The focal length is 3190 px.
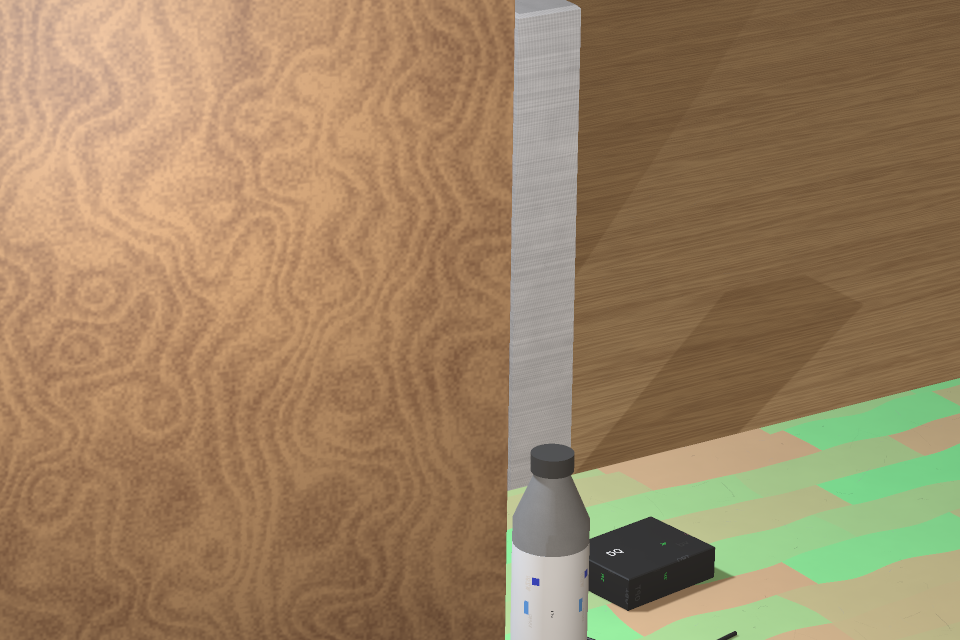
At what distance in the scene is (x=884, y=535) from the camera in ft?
8.008

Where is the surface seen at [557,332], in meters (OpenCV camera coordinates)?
(0.086, 0.014, 3.538)

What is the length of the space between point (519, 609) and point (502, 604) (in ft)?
1.024

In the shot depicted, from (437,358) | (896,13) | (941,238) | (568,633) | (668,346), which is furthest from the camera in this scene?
(896,13)

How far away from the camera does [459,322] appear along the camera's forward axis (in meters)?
1.815

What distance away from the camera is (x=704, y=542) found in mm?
2366

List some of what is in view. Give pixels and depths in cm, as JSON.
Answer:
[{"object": "box", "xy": [646, 563], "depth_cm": 233.2}]

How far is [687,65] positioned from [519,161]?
2265mm

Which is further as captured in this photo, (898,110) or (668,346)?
(898,110)

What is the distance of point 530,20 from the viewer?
338.3 centimetres

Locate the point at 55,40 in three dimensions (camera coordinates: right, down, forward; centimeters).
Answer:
(-22.2, -14.6, 167.3)

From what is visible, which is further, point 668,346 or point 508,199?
point 668,346

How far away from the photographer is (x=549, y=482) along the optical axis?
7.120 feet

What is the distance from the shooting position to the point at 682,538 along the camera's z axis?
2372 mm

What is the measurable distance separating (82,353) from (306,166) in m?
0.159

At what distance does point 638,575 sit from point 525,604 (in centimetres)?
14.5

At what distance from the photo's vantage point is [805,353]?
173.45 inches

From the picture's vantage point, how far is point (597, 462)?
159.69 inches
